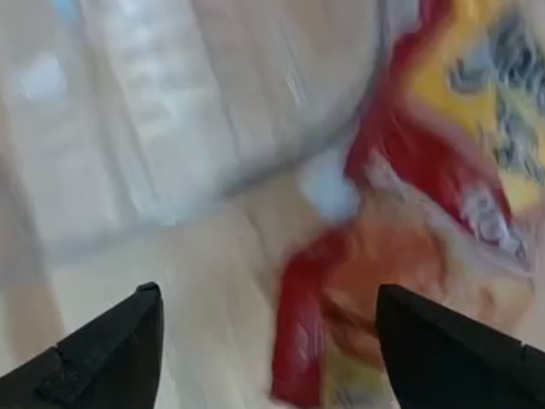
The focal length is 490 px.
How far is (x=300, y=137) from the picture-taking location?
8.43 inches

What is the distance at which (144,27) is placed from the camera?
222 mm

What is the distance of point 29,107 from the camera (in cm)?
22.0

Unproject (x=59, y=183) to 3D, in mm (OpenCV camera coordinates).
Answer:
(-99, -10, 216)

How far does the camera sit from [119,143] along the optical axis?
0.216 meters

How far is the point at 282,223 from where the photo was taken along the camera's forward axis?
210 mm

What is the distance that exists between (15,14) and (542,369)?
252 millimetres

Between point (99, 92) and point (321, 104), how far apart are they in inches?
3.99

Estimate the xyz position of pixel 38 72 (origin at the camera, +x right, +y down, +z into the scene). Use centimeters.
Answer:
(-11.1, -6.3, 22.2)

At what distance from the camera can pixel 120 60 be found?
22.1 centimetres

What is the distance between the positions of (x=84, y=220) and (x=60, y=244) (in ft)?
0.052

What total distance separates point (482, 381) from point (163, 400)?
164 mm

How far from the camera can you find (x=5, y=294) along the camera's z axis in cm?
21.1

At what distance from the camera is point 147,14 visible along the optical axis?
222 mm

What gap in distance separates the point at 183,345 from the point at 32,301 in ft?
0.240

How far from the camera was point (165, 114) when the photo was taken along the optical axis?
21.7cm

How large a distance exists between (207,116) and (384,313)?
0.139 m

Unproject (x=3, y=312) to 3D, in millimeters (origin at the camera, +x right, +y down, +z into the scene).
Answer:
(-124, 50, 210)
